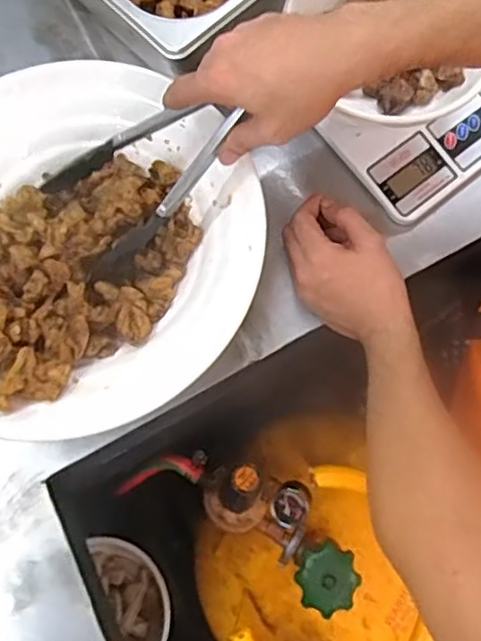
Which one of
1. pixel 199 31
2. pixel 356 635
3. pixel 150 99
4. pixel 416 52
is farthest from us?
pixel 356 635

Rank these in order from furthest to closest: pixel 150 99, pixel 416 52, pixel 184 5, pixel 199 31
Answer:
pixel 184 5 → pixel 150 99 → pixel 199 31 → pixel 416 52

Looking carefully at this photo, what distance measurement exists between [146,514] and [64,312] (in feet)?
1.627

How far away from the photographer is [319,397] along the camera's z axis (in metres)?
0.837

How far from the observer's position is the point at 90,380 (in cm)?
50.5

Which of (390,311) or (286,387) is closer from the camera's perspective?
(390,311)

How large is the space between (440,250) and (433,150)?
9.3 cm

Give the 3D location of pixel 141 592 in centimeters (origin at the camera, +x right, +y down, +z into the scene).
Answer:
(-11.7, 33.5, 91.5)

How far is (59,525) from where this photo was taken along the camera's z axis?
0.547 meters

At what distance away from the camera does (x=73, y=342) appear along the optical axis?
0.505 metres

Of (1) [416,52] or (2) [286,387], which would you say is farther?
(2) [286,387]

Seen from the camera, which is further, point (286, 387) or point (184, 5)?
point (286, 387)

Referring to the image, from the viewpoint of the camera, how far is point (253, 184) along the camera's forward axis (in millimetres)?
493

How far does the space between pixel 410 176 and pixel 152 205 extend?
0.761 ft

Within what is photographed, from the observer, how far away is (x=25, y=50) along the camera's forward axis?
62.8 centimetres

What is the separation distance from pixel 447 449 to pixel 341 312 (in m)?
0.147

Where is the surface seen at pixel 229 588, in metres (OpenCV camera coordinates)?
(-0.005, 0.295, 0.798)

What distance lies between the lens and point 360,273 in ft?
1.617

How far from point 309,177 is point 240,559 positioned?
459mm

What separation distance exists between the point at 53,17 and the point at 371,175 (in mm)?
372

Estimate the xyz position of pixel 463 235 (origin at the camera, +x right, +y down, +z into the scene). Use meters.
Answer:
(0.205, -0.077, 0.552)

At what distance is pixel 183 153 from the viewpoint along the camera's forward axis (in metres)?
0.533

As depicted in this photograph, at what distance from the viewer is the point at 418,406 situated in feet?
1.406
